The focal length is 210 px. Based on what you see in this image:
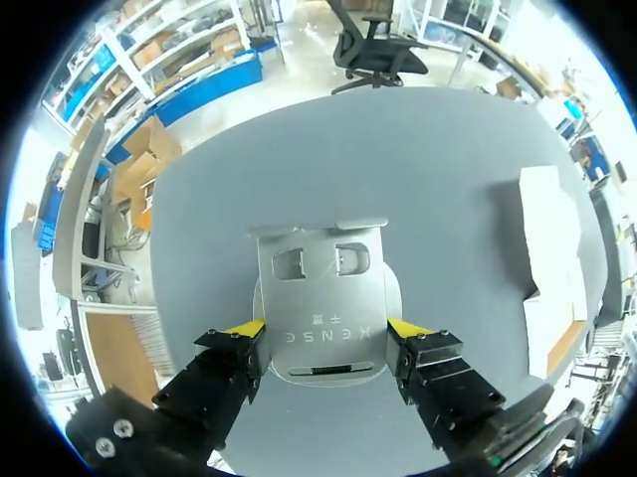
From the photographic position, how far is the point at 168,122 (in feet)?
4.42

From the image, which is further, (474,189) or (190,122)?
(190,122)

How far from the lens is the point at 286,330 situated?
102 mm

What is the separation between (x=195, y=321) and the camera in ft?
0.74

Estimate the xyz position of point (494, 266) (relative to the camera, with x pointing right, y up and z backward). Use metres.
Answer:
(0.231, -0.029, -0.224)

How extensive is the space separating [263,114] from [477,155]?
37.9 centimetres

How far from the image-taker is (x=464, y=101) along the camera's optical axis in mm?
305

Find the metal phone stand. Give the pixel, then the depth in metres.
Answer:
(319,297), 0.102 metres

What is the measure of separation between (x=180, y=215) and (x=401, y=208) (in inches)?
12.58

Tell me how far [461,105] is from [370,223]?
1.433 ft

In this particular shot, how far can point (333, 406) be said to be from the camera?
0.20 m

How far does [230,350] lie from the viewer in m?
0.07

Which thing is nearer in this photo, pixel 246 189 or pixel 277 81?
pixel 246 189

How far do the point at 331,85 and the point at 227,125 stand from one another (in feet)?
2.92

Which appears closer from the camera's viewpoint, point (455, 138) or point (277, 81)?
point (455, 138)

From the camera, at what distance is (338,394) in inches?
7.85

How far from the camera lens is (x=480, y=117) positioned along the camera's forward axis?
29.3 cm

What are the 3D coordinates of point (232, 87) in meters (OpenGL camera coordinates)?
(-0.880, 1.463, -1.372)
